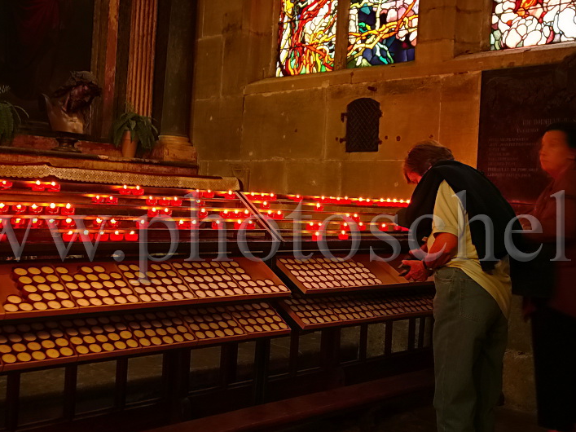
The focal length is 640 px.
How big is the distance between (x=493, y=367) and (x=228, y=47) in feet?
18.5

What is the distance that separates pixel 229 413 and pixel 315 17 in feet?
15.7

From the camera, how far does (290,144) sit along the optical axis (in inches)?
262

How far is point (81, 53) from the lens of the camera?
8.32 m

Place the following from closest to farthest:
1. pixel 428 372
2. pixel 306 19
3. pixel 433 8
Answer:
pixel 428 372 → pixel 433 8 → pixel 306 19

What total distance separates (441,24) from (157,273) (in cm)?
363

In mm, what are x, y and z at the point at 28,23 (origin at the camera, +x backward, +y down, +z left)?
(-7851, -2365, 3183)

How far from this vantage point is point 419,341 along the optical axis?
196 inches

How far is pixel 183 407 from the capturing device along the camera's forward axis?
3490 mm

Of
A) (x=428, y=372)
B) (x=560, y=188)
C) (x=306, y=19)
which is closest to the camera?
(x=560, y=188)

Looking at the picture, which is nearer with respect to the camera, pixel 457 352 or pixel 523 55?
pixel 457 352

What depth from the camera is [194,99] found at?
27.4 ft

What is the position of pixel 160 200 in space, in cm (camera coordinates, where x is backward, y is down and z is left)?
(-348, -9, 69)

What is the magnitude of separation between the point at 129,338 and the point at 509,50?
3.75m

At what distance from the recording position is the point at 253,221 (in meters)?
3.65

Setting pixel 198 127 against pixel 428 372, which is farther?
pixel 198 127

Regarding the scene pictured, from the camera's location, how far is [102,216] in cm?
305

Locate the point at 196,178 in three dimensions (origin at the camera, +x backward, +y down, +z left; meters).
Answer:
(-7.11, -0.42, 1.01)

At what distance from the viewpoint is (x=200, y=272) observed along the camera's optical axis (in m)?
3.22

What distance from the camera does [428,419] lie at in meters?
4.12

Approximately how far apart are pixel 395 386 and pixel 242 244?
1427 mm

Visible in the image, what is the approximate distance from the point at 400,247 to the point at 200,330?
1661 mm

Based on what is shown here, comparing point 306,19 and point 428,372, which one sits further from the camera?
point 306,19
